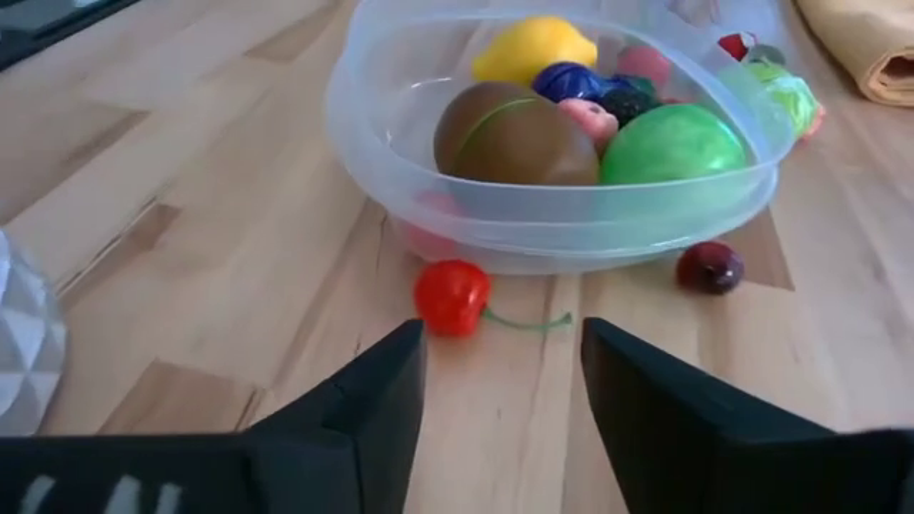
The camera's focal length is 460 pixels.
A speaker who always confuses left and right asks for 'the right one' of the dark red berry at pixel (710, 267) and the yellow lemon at pixel (536, 46) in this picture. Which do they actually want, the dark red berry at pixel (710, 267) or the yellow lemon at pixel (536, 46)? the yellow lemon
Viewing this photo on a small screen that starts at the top and scrolls down, which of the dark red berry at pixel (710, 267) or the bright green ball at pixel (674, 146) comes into view first? the bright green ball
If a scanner bar swept this photo starting at its right side, which would it pass over sooner, the dark red berry at pixel (710, 267) or the yellow lemon at pixel (536, 46)? the dark red berry
If the bright green ball at pixel (674, 146) were knocked straight sideways toward the closer of the photo's left and right edges, which edge would it head for, left or right? right
Is the bright green ball at pixel (674, 146) closer to the right or left edge of the photo? right
For a time-of-flight sensor at the lens, would the red cherry at pixel (453, 297) or the yellow lemon at pixel (536, 46) return its echo later? Answer the yellow lemon at pixel (536, 46) or the red cherry at pixel (453, 297). the yellow lemon
